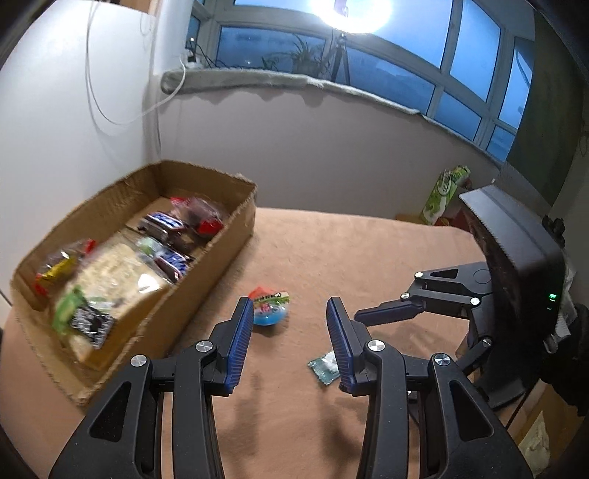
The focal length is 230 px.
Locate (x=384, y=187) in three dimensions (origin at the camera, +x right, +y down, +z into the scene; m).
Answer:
(0.358, -0.225, 0.796)

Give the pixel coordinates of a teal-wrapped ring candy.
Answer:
(325, 367)

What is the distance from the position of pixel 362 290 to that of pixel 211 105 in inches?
24.46

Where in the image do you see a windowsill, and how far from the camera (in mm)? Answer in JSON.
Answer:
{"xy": [258, 79], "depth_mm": 502}

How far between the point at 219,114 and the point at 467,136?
6.679ft

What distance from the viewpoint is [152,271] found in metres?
0.165

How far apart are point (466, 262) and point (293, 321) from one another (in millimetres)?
344

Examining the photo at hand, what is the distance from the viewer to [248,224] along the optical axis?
239 mm

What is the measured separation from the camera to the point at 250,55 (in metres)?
0.943

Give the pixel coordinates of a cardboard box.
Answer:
[228, 254]

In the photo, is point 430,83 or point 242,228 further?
point 430,83

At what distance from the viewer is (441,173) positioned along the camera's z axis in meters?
0.771

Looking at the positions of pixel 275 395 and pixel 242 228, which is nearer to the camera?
pixel 275 395

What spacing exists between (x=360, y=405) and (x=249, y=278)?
16.1 centimetres

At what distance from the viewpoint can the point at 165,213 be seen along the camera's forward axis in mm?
230

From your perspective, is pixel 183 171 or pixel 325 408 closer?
pixel 325 408

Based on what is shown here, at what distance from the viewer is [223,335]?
8.5 cm

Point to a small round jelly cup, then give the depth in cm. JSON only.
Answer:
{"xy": [270, 308], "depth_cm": 18.4}

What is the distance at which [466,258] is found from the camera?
0.332 m

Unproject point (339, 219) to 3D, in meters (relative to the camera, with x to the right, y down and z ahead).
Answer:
(0.074, -0.040, 0.335)

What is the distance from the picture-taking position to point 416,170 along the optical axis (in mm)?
757

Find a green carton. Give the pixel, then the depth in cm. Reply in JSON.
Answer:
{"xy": [444, 193], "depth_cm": 77.5}
